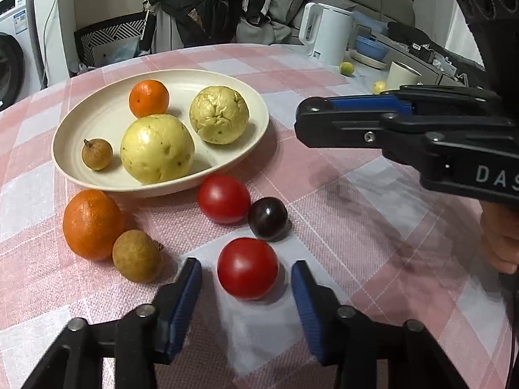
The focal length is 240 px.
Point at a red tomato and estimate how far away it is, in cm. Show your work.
Pixel: (247, 262)
Edges: (247, 237), (247, 299)
Apparent size = 299 - 237 = 62 px
Actual size ≈ 3.1 cm
Depth = focal length × actual size / apparent size = 240 × 3.1 / 62 = 12.0 cm
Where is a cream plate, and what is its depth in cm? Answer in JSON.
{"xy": [103, 115], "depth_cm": 21.6}
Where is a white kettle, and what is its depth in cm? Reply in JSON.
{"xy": [329, 24], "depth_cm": 62.3}
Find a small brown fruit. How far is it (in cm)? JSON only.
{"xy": [97, 152], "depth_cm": 15.5}
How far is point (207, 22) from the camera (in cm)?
77.5
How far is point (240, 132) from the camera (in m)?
0.19
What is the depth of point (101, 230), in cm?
11.2
